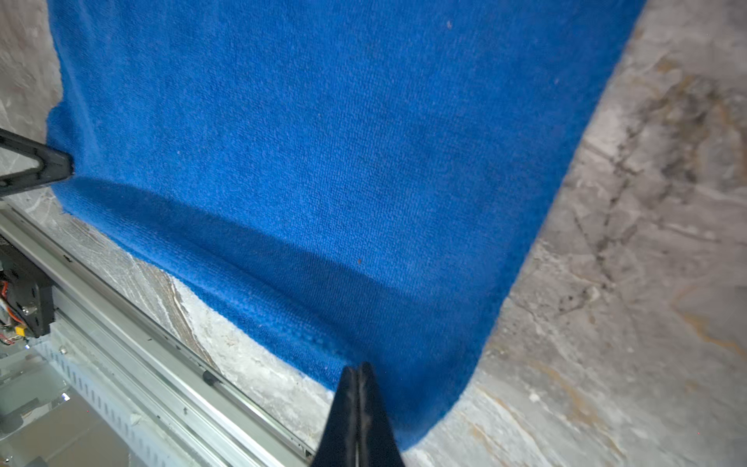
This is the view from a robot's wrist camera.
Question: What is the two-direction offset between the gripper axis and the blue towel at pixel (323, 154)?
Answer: 0.5 in left and 2.6 in up

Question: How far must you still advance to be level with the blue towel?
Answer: approximately 1.7 in

